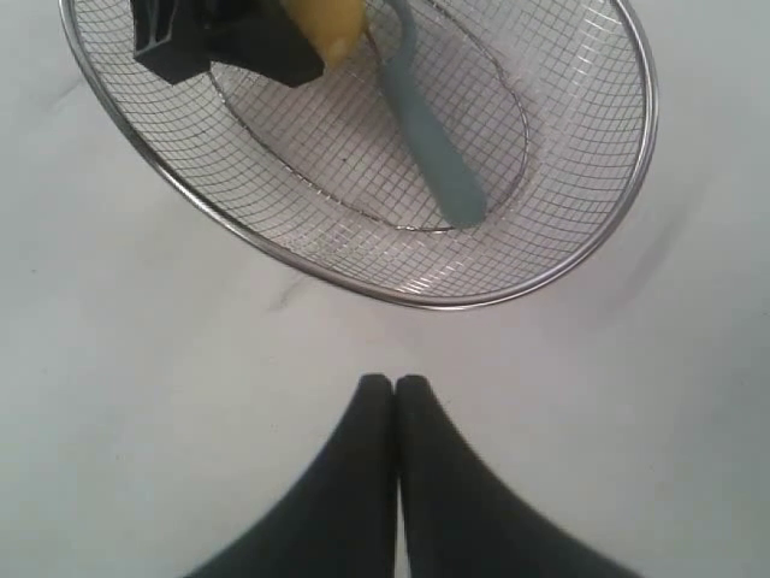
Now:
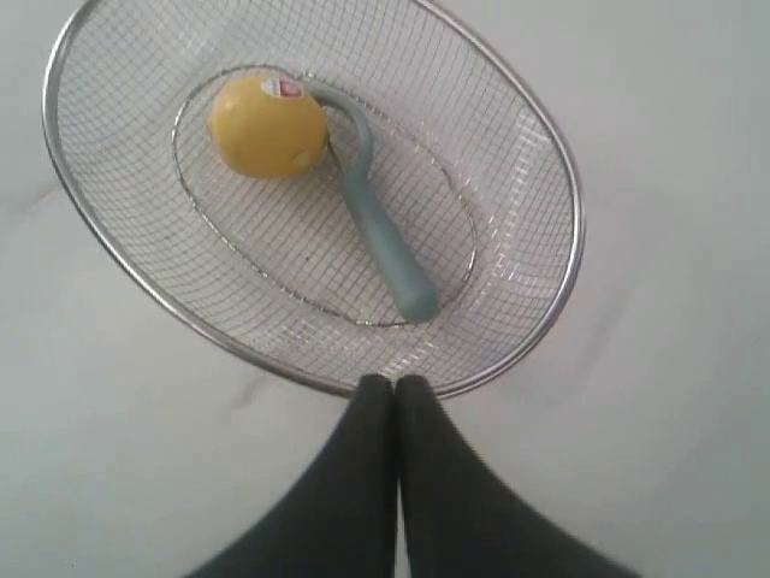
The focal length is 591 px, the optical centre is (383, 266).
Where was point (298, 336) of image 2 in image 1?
[336, 240]
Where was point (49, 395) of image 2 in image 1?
[86, 296]
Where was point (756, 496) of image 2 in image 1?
out of view
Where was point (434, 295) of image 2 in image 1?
[481, 200]
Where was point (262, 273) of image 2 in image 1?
[297, 175]
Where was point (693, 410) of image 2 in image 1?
[757, 324]
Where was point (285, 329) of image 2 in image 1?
[322, 232]
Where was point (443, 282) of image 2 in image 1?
[491, 185]
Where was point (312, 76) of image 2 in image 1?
out of view
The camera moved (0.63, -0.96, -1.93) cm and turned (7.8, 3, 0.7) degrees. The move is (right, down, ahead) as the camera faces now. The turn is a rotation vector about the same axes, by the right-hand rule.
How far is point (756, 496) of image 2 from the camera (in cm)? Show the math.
Match in image 1: out of view, so can't triangulate
Depth ≈ 32.5 cm
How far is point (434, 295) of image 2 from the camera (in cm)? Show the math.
Match in image 1: (481, 200)
Lens distortion: small
With the camera's turn undone = (481, 200) rotated by (-7.8, -3, -0.7) degrees = (449, 280)
Shift in x = 449 - 434 = 15 px
Pixels from centre = 449 - 383 = 66 px
Depth = (focal length × move right - pixels from centre × move ahead) / shift = (591 × 0.63 - 66 × (-1.93)) / 15 = (372.33 - (-127.38)) / 15 = 499.71 / 15 = 33.3 cm
